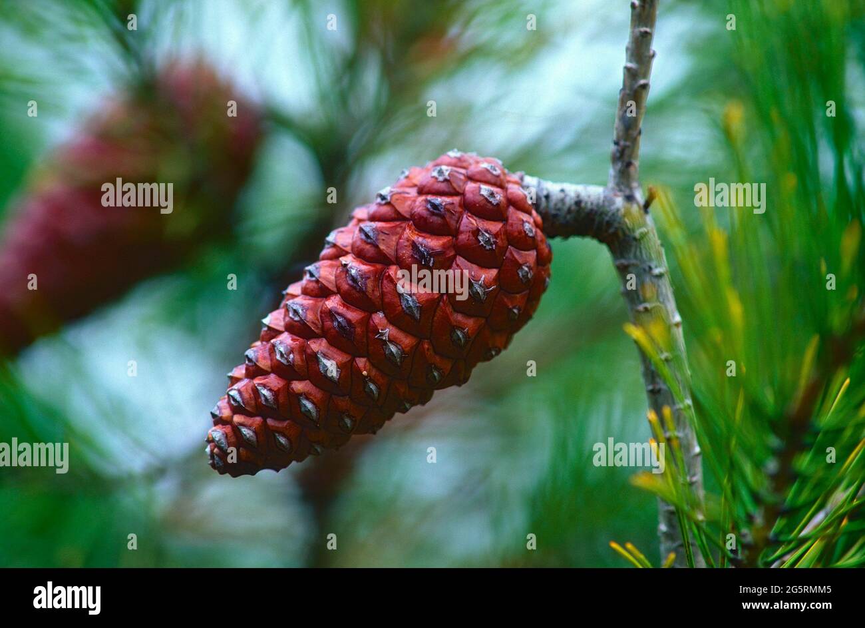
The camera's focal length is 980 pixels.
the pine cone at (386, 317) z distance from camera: 23.5 cm
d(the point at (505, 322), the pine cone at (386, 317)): 3.0 cm
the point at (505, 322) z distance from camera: 24.2 cm
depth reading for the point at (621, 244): 25.2 cm
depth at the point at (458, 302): 23.6 cm
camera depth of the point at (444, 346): 23.6 cm
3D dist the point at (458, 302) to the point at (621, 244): 4.8 cm
